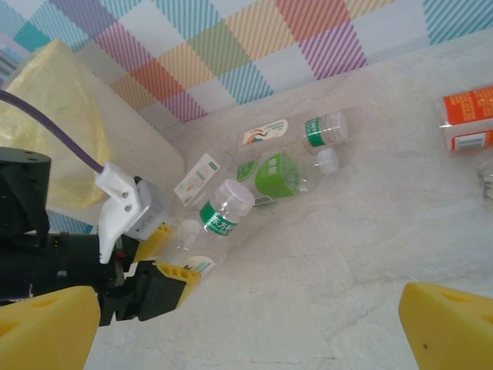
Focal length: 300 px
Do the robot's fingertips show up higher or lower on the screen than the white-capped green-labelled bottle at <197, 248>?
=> The robot's fingertips are lower in the image.
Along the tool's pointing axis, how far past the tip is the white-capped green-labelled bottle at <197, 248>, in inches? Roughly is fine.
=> 7 inches more.
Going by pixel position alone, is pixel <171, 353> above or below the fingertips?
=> In the photo, pixel <171, 353> is below the fingertips.
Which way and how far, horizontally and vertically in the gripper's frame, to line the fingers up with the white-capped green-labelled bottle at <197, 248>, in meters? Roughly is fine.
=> The gripper should go 0.05 meters left and 0.13 meters down.
